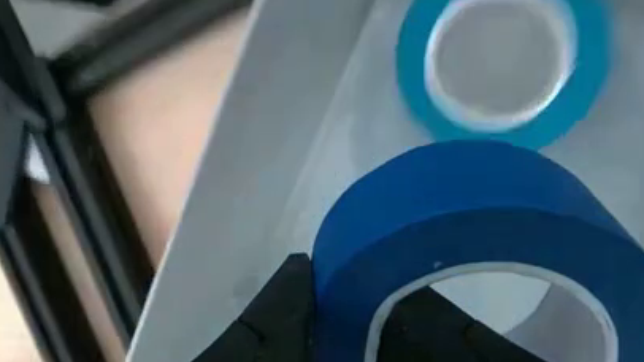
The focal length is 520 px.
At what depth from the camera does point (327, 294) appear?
0.082 meters

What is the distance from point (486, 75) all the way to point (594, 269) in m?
0.104

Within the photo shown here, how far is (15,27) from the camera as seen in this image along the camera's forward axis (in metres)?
0.211

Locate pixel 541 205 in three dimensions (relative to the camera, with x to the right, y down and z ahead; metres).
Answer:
(0.032, 0.004, 0.077)

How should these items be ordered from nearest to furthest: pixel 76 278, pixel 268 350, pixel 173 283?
pixel 268 350, pixel 173 283, pixel 76 278

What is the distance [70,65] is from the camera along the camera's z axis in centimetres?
22.0

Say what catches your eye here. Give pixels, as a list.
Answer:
- blue roll (498,281)

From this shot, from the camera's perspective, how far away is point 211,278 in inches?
6.84

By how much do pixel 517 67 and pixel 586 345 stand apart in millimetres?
100

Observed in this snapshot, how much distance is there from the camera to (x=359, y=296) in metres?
0.082

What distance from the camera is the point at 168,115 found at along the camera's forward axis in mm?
225

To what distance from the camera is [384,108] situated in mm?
193

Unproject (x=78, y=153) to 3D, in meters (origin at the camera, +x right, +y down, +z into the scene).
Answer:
(-0.111, -0.013, 0.226)

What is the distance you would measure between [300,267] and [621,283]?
5.3cm

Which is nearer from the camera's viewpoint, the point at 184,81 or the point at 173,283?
the point at 173,283

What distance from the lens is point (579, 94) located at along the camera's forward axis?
0.154 meters

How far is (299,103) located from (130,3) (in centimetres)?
9.3

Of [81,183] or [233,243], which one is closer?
[233,243]
